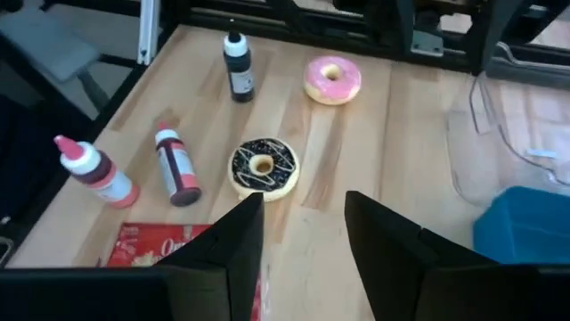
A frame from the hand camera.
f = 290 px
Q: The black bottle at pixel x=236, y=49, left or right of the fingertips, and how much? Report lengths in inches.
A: 2.7 inches to the left
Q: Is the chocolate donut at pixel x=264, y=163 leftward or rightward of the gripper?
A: left
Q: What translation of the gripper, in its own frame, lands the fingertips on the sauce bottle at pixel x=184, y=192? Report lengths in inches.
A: 4.7 inches to the left, 3.5 inches down, 7.2 inches forward
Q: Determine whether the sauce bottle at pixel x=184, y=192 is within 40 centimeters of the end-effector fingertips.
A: yep
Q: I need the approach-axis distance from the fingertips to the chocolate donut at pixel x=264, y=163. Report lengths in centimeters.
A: about 21.9 centimeters
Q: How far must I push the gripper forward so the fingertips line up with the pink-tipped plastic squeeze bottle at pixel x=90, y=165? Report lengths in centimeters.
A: about 14.8 centimeters
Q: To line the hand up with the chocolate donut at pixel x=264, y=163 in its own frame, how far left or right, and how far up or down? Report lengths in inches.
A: 1.4 inches to the left, 2.7 inches down
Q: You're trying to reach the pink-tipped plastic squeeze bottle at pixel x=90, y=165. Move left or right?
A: left
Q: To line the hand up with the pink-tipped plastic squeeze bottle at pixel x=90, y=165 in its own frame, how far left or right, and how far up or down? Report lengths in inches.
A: 7.4 inches to the left, 1.7 inches down
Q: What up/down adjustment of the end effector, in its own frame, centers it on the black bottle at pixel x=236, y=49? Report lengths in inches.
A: 2.2 inches up
